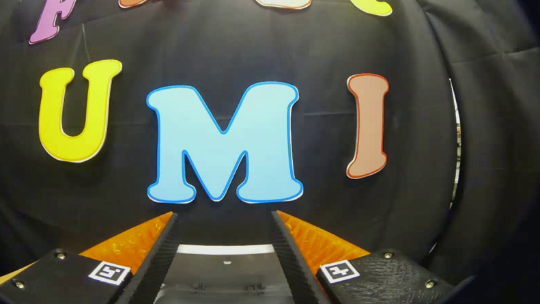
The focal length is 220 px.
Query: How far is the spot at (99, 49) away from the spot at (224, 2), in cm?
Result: Somewhere around 36.7 centimetres.
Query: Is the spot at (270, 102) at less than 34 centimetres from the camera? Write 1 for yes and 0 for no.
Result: 0
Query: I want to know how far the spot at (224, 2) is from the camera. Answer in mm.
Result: It's 423 millimetres away.
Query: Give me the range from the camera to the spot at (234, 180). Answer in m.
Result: 0.442 metres or so.
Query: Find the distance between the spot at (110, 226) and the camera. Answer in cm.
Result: That's 42.7 centimetres.
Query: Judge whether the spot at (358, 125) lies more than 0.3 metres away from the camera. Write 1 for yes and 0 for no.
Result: 1
